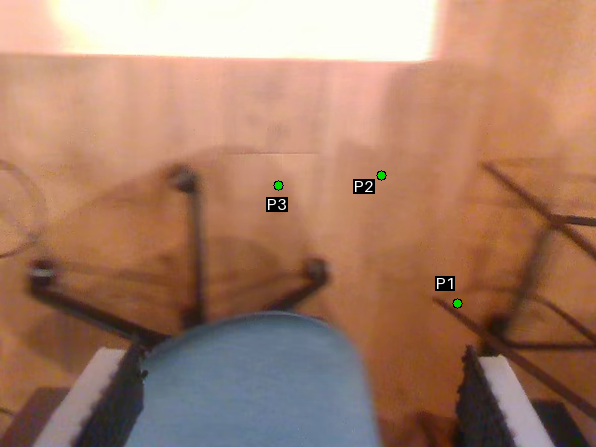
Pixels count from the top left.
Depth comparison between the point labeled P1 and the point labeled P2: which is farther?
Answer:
The farther one is the point labeled P1.
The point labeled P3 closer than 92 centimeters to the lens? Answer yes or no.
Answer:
yes
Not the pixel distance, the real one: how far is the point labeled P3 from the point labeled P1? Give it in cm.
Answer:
My estimate is 25.7 centimeters.
